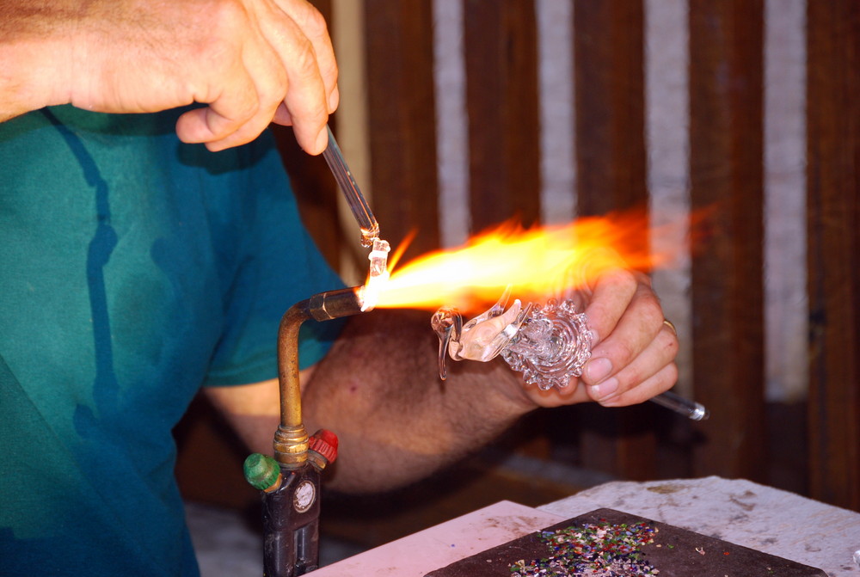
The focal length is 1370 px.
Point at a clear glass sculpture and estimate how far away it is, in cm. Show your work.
Pixel: (520, 340)
Edges: (434, 329), (589, 346)
Span in the image = sqrt((589 - 434)^2 + (346 - 329)^2) = 156 px
Real span: about 11.2 cm
Distance from the camera = focal length * real span / span in the image = 1370 * 11.2 / 156 = 98.4 cm
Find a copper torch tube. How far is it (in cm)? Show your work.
Pixel: (289, 368)
Edges: (279, 461), (322, 292)
Span in the image = sqrt((322 - 279)^2 + (461 - 292)^2) = 174 px
Real span: about 11.6 cm
Distance from the camera = focal length * real span / span in the image = 1370 * 11.6 / 174 = 91.3 cm
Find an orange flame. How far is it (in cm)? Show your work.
Pixel: (521, 262)
Edges: (379, 293), (678, 247)
Span in the image = sqrt((678 - 379)^2 + (293 - 247)^2) = 303 px
Real span: about 24.4 cm
Distance from the camera = focal length * real span / span in the image = 1370 * 24.4 / 303 = 110.3 cm
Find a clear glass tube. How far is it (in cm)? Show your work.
Pixel: (351, 192)
Edges: (326, 126), (372, 243)
Span in the image = sqrt((372 - 326)^2 + (243 - 126)^2) = 126 px
Real span: about 8.5 cm
Distance from the camera = focal length * real span / span in the image = 1370 * 8.5 / 126 = 92.4 cm
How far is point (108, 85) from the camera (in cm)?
85.3
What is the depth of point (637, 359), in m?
1.037
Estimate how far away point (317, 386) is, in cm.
125.5
